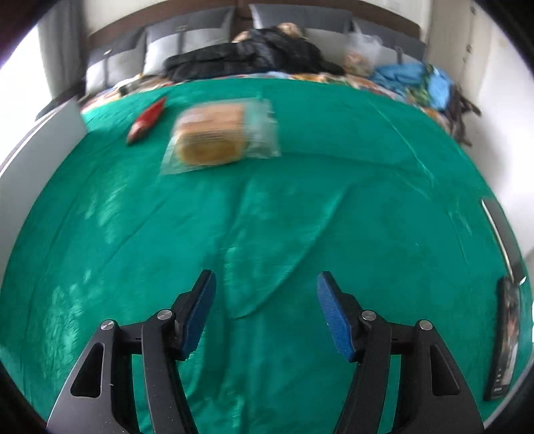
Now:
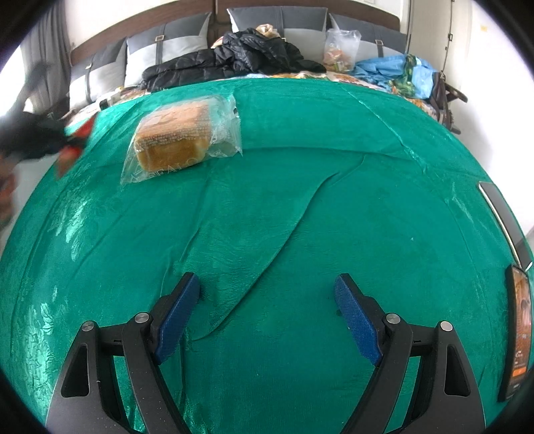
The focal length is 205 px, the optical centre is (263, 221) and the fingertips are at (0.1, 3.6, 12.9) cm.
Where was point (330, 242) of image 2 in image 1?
[349, 243]
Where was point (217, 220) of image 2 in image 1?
[254, 216]
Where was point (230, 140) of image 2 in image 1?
[268, 144]
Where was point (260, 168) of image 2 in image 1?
[291, 171]
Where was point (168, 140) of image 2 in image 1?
[211, 139]
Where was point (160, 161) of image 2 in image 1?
[200, 157]
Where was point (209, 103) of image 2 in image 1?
[247, 107]
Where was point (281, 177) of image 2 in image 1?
[309, 180]
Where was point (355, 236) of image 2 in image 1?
[370, 238]
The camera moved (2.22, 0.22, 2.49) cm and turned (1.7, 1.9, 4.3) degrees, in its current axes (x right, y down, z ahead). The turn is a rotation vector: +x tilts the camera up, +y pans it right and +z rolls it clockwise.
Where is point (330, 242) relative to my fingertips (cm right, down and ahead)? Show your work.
In image 1: (349, 243)
Lens distortion: too large to triangulate
Estimated depth ≈ 14.0 cm
Right of the camera ≈ 4.8 cm
Down from the camera ≈ 1.5 cm
Offset = (right, down, depth) - fingertips = (4.8, 1.5, 14.0) - (0.1, 3.6, 12.9) = (4.7, -2.1, 1.1) cm
Between the fingers? no
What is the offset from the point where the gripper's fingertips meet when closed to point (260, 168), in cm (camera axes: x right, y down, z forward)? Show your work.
In image 1: (291, 171)
Lens distortion: too large to triangulate
Estimated depth ≈ 18.9 cm
Right of the camera = (x - centre x) * depth / focal length = (260 - 263) * 18.9 / 205 = -0.3 cm
Down from the camera = (y - centre y) * depth / focal length = (168 - 221) * 18.9 / 205 = -4.9 cm
Offset = (right, down, depth) - fingertips = (-0.3, -4.9, 18.9) - (0.1, 3.6, 12.9) = (-0.4, -8.5, 6.0) cm
Between the fingers? no
